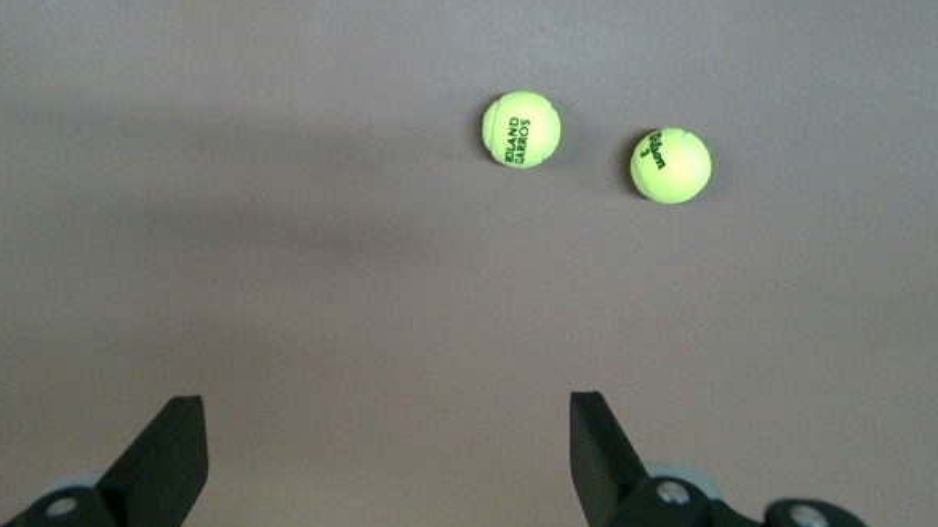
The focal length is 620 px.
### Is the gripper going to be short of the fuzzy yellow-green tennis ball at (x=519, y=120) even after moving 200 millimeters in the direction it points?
Yes.

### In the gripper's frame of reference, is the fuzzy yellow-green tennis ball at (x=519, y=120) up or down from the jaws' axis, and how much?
Up: 6.6 centimeters.

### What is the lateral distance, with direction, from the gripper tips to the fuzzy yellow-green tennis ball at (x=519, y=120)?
Right: 9.1 centimeters.

